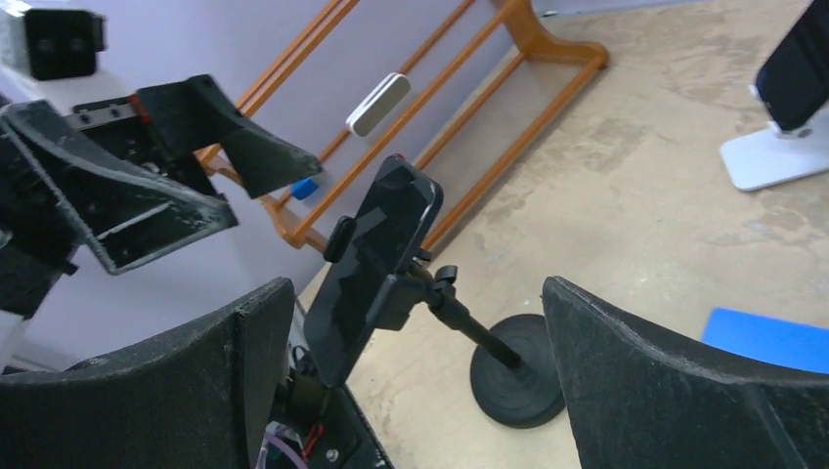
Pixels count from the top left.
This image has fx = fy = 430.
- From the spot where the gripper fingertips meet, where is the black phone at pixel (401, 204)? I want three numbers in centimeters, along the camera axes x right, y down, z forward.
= [-1.1, -3.7, 10.7]
